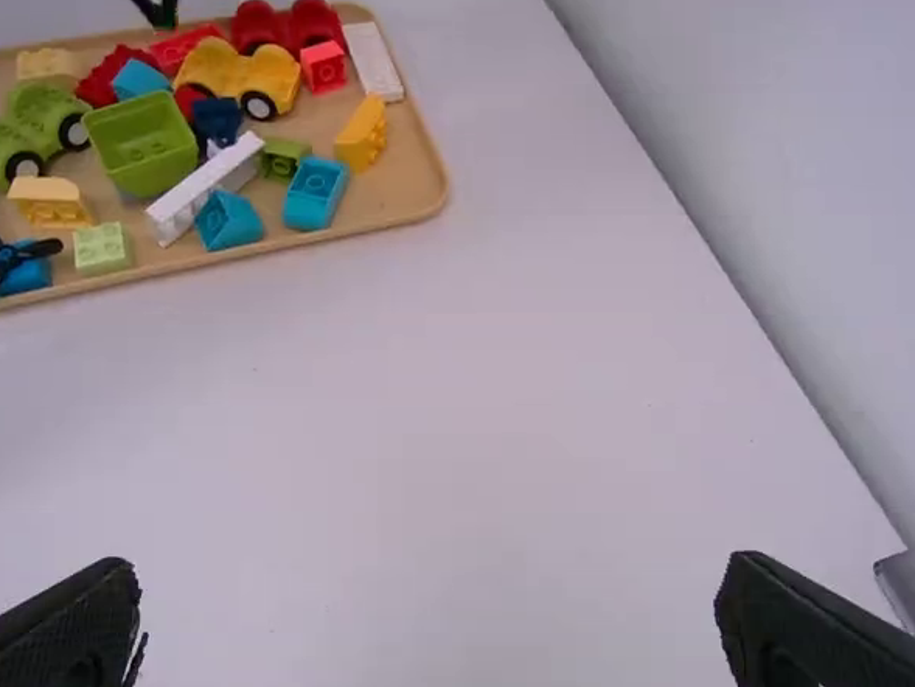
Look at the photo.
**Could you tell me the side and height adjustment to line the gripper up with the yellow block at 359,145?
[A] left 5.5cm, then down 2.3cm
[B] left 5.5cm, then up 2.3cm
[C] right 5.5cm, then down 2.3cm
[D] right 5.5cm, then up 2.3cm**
B

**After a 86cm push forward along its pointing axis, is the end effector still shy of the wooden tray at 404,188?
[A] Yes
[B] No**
B

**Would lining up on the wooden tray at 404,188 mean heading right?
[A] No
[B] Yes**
A

